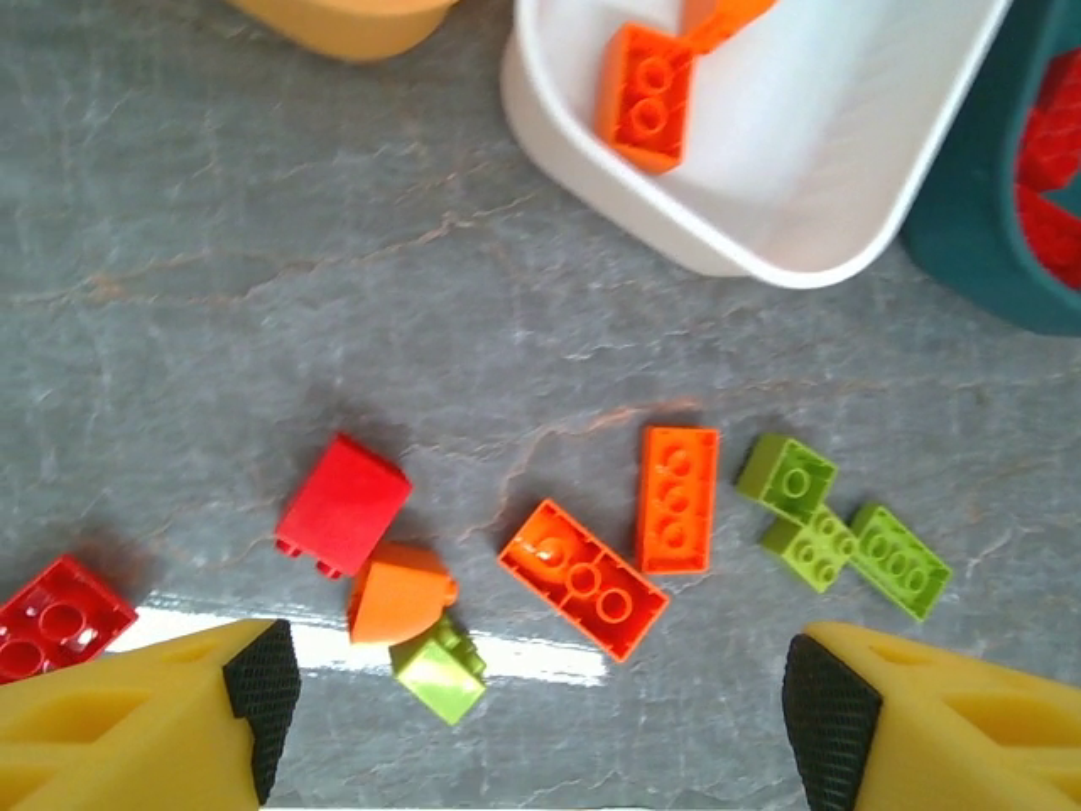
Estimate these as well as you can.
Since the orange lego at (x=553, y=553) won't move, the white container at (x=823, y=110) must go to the left in the image to meet it.
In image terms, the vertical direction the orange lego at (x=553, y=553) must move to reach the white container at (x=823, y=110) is up.
